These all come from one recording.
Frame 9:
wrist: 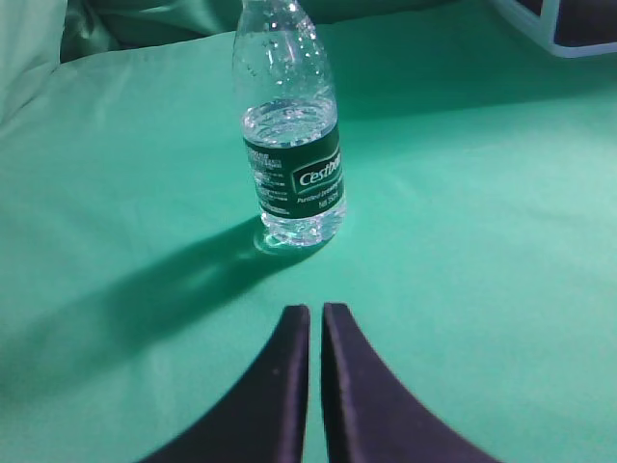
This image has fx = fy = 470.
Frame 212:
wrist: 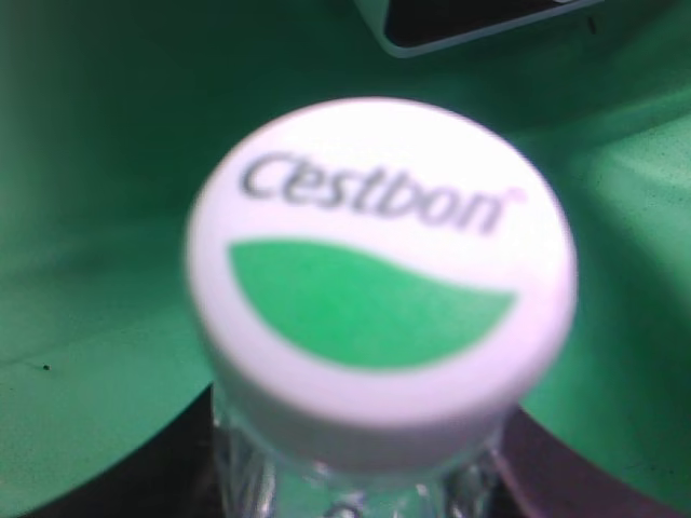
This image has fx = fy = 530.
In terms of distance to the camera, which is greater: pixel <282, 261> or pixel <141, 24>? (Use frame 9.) Pixel <141, 24>
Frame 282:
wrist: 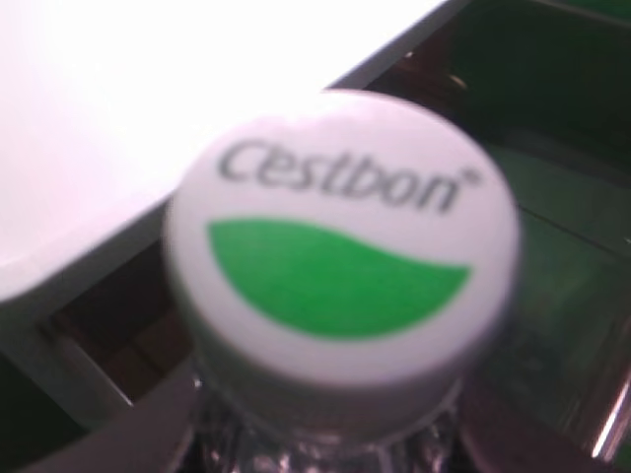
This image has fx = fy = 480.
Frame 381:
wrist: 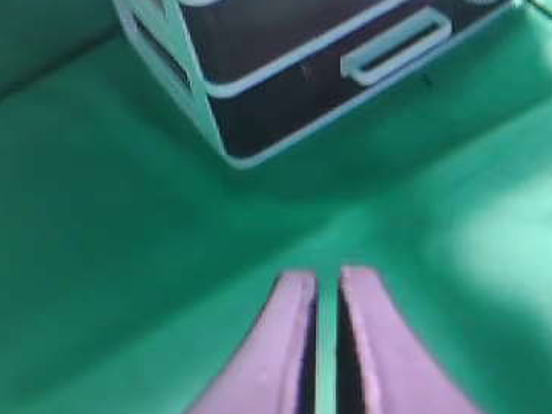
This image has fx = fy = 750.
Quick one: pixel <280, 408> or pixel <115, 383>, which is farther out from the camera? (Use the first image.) Pixel <115, 383>
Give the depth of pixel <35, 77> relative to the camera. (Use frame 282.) 9.1 inches
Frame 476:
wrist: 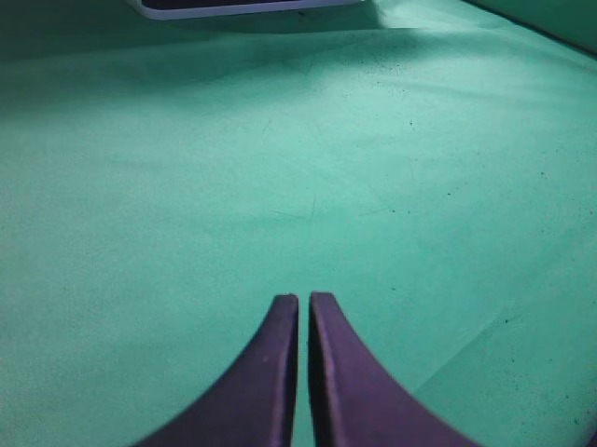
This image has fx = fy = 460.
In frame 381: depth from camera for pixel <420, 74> 27.7 inches
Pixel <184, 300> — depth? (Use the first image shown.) 11.9 inches
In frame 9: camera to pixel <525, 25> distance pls 22.5 inches
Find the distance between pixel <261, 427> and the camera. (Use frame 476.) 2.5 inches
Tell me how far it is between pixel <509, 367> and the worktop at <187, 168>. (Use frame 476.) 9.6 inches
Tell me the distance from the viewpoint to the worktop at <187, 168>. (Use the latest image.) 13.1 inches
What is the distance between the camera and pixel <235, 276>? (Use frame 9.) 12.3 inches
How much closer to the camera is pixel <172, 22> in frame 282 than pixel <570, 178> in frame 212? 6.1 inches
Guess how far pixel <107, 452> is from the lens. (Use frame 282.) 2.5 inches
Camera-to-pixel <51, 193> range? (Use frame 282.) 7.1 inches
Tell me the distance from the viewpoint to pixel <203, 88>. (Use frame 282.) 8.8 inches
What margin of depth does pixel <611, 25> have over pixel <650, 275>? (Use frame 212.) 3.9 inches
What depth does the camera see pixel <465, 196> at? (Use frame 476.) 14.6 inches
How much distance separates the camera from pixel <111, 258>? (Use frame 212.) 14.4 inches
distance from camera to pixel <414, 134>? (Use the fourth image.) 26.1 inches
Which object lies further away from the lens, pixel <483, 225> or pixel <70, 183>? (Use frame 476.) Pixel <483, 225>
